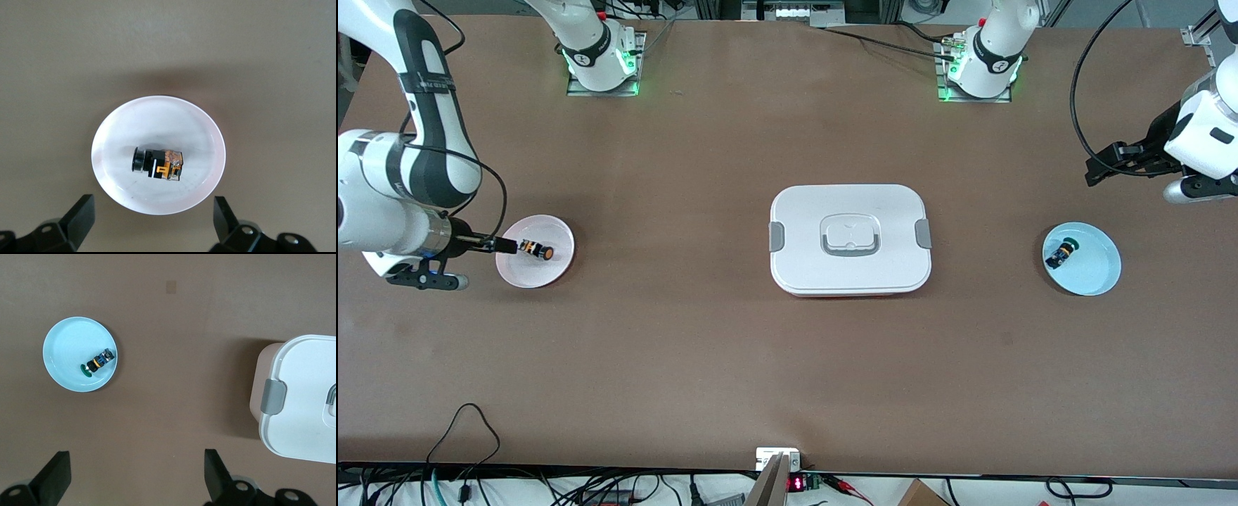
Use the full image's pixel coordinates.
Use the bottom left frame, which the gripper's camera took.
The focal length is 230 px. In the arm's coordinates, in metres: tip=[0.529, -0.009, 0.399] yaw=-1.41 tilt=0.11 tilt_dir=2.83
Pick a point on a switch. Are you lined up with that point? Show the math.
Switch: pixel (96, 363)
Where the gripper would land: (157, 361)
Error right in the image ≈ -0.141 m
Error up in the image ≈ 0.005 m
Image right, in the arm's axes = (cos(yaw), sin(yaw)) = (cos(-1.41), sin(-1.41)) = (0.160, -0.987)
Image up, in the arm's axes = (-sin(yaw), cos(yaw)) = (0.987, 0.160)
Move = error right · image right + error up · image up = -0.141 · (0.160, -0.987) + 0.005 · (0.987, 0.160) = (-0.018, 0.140) m
Goal = tip + move = (0.529, -0.009) + (-0.018, 0.140) = (0.511, 0.131) m
Length of the move = √((-0.018)² + 0.140²) = 0.141 m
Lined up (within 0.02 m)? 0.141 ≥ 0.02, so no
